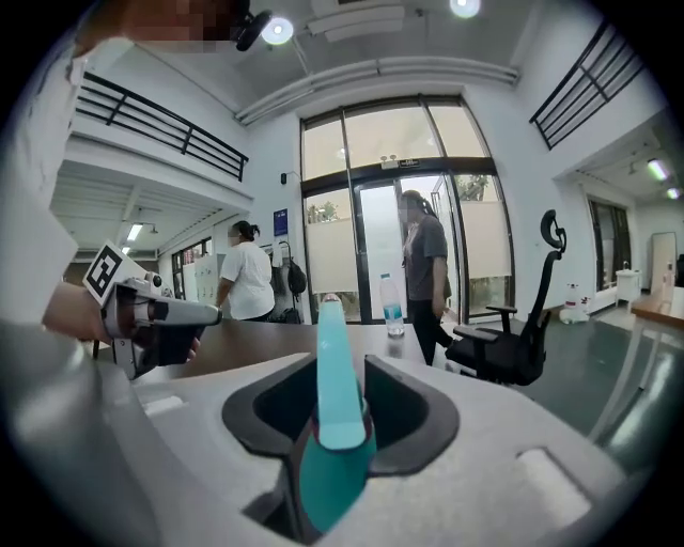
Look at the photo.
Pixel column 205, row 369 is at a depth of 0.34m.
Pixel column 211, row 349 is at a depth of 0.46m.
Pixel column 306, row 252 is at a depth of 2.76m.
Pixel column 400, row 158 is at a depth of 2.25m.
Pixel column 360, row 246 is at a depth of 2.52m.
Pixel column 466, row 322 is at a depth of 2.11m.
